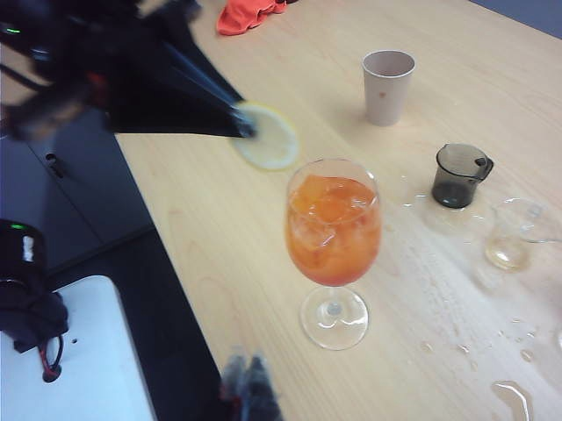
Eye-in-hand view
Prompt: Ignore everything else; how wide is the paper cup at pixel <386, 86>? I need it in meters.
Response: 0.060 meters

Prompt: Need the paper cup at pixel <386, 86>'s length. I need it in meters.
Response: 0.111 meters

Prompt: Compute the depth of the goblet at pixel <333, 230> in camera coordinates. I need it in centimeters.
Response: 28.1 centimeters

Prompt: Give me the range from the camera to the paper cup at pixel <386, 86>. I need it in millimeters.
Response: 570 millimeters

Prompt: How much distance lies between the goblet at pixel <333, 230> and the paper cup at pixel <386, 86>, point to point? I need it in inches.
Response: 14.3 inches

